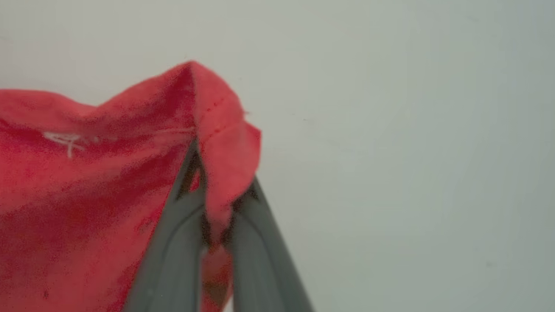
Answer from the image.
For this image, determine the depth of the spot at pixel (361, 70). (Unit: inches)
14.4 inches.

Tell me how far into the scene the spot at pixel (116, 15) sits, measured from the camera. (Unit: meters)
It's about 0.327 meters away.

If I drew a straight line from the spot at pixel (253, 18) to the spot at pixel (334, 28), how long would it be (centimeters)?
Roughly 7.9 centimeters.

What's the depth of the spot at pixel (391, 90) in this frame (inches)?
14.7 inches from the camera.

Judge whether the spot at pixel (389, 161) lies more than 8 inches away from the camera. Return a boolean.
true

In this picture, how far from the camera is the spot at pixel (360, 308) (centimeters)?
Close to 42.7 centimeters.

